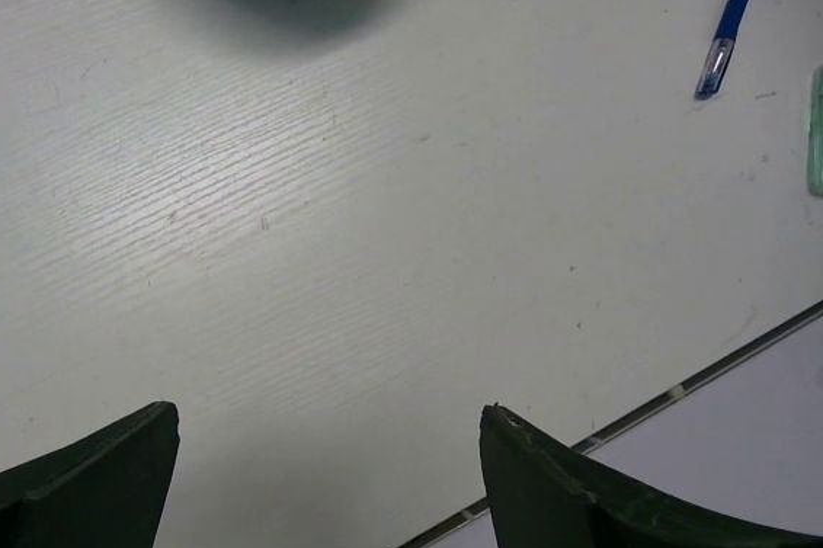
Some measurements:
tool tip to the blue pen at x=721, y=48: 37.5cm.
